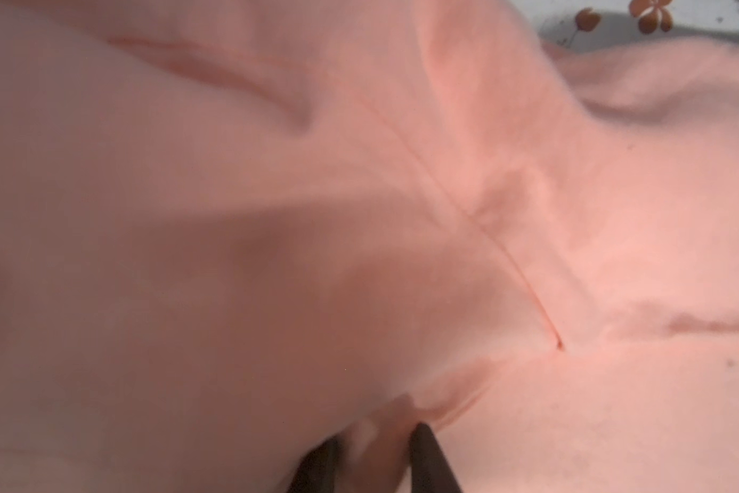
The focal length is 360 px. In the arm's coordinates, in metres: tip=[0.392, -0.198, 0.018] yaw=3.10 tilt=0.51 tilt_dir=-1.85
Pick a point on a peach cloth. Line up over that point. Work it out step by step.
Peach cloth: pixel (170, 70)
Spot straight below the gripper: (368, 448)
Gap right in the picture ≈ -0.045 m
Gap up in the picture ≈ 0.084 m
Picture right, in the arm's axes = (cos(yaw), sin(yaw)) = (cos(3.10), sin(3.10)) = (-0.999, 0.042)
Picture up, in the arm's axes = (-sin(yaw), cos(yaw)) = (-0.042, -0.999)
Move = gap right × picture right + gap up × picture up = -0.045 × (-0.999, 0.042) + 0.084 × (-0.042, -0.999) = (0.041, -0.086) m
New position = tip + move = (0.392, -0.198) + (0.041, -0.086) = (0.433, -0.284) m
Distance to move = √(0.041² + (-0.086)²) = 0.095 m
Lined up already (within 0.02 m)? 0.095 ≥ 0.02, so no
